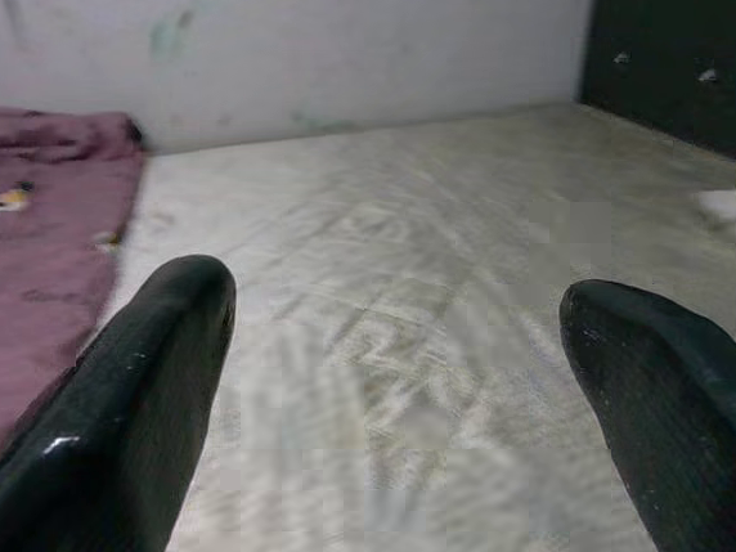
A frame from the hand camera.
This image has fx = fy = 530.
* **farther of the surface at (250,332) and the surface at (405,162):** The surface at (405,162)
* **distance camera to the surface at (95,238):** 874 mm
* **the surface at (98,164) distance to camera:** 1149 mm
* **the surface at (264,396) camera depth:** 603 mm
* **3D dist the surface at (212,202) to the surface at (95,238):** 242 mm
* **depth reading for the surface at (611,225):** 921 mm
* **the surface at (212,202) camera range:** 1047 mm
